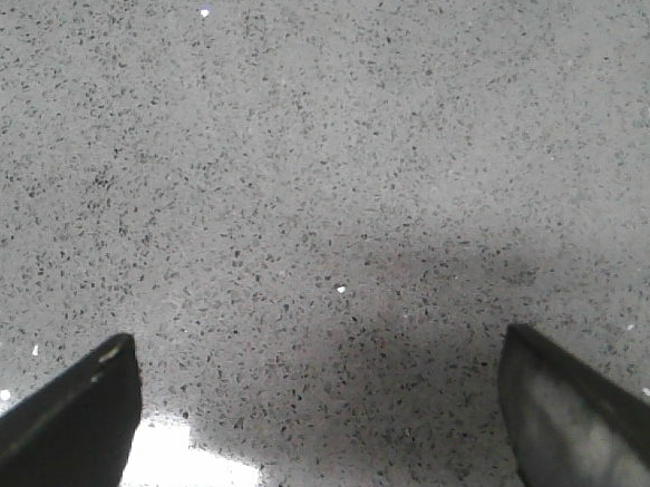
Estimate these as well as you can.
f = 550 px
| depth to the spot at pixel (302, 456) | 236 mm |
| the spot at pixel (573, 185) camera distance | 269 mm |
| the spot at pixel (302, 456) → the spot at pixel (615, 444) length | 177 mm |
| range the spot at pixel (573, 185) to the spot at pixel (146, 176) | 205 mm |
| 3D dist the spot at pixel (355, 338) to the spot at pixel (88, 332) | 116 mm |
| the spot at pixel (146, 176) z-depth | 258 mm |
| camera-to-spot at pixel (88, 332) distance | 241 mm |
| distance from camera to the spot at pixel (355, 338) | 247 mm |
